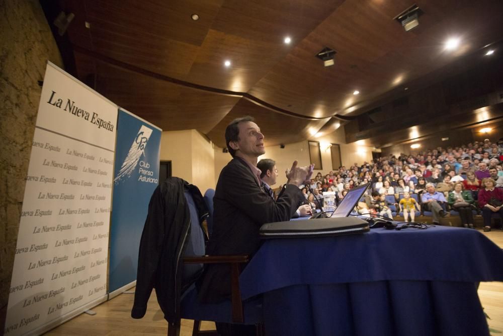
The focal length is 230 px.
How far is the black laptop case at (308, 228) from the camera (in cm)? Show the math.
Edges: (259, 231), (369, 223)
Actual size ~ 33.3 cm
Apparent size = sqrt((369 - 259)**2 + (231 - 223)**2) = 110 px
Depth = focal length * actual size / apparent size = 230 * 33.3 / 110 = 69.6 cm
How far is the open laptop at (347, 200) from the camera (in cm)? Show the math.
Edges: (330, 217), (369, 183)
Actual size ~ 24.2 cm
Apparent size = sqrt((369 - 330)**2 + (217 - 183)**2) = 52 px
Depth = focal length * actual size / apparent size = 230 * 24.2 / 52 = 107.0 cm
